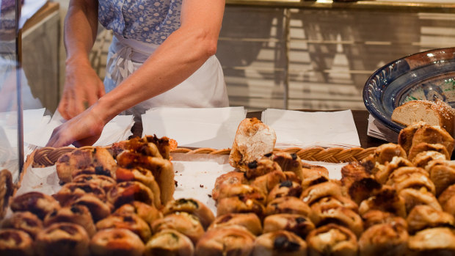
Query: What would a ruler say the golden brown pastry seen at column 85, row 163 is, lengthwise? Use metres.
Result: 0.092
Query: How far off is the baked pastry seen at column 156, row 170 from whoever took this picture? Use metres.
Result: 1.122
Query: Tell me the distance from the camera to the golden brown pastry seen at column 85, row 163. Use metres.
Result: 1.146
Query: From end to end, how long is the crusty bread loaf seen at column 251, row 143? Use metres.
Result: 0.093
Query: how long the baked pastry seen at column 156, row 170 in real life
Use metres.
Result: 0.095
